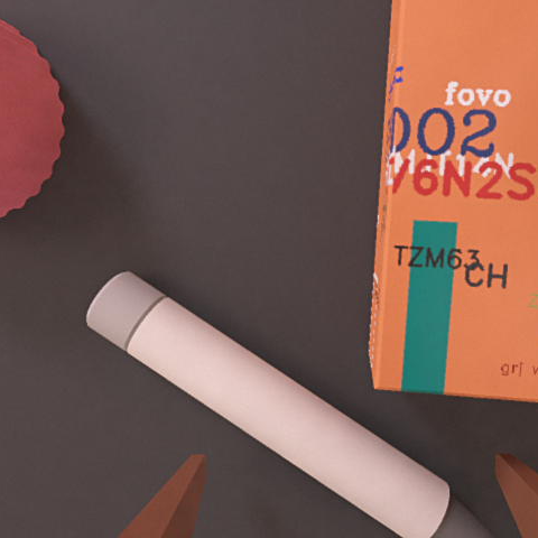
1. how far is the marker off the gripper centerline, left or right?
Left: 1.8 cm.
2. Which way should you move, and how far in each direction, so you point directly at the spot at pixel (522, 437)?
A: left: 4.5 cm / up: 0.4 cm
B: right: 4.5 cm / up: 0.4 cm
B
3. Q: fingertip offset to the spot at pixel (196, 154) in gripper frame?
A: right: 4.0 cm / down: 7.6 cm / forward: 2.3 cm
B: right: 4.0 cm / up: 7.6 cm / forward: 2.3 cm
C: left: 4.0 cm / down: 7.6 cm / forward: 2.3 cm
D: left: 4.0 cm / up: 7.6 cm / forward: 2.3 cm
D
